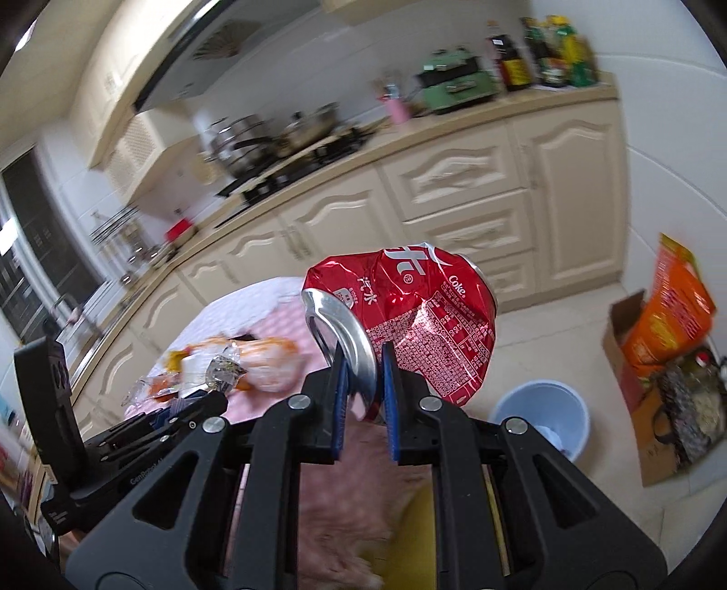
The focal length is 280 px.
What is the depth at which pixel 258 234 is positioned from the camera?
3.363 feet

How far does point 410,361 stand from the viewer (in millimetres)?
135

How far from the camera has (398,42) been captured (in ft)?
2.958

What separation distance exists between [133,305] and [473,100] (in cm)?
163.5

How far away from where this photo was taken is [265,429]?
66 millimetres

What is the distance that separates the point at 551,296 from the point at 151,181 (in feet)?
7.844

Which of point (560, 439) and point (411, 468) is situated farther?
point (560, 439)

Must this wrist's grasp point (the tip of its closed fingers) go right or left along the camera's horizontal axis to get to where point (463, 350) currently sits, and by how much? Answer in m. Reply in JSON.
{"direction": "right", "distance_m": 0.051}

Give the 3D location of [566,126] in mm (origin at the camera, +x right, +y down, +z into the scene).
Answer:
(568, -432, 553)

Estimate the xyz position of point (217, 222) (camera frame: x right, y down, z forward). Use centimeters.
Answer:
(-77.8, -29.8, 130.9)

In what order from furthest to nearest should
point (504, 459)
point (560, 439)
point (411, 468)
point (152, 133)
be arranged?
point (152, 133) → point (560, 439) → point (411, 468) → point (504, 459)

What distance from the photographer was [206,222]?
67.84 inches

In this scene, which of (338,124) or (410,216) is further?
(338,124)

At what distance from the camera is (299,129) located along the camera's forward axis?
915 mm

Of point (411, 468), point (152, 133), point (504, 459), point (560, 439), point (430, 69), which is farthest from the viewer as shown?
point (152, 133)

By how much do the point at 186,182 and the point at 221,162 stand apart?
787mm

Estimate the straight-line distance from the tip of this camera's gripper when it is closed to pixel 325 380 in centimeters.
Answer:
3.6

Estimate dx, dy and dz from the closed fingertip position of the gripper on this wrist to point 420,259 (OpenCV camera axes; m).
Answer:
(0.031, -0.048, 0.033)

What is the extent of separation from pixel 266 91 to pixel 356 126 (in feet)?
1.766

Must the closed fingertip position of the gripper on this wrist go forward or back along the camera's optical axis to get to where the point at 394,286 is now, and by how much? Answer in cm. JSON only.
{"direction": "forward", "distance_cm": 2.3}

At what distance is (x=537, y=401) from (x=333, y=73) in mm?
1486

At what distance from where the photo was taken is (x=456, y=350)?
13.9cm

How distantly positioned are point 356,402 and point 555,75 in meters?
0.988

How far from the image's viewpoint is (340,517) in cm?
19.9

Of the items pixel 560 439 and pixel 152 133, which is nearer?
pixel 560 439

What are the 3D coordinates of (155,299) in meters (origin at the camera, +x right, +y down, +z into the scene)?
(-1.067, 0.101, 1.128)

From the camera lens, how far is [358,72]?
40.45 inches
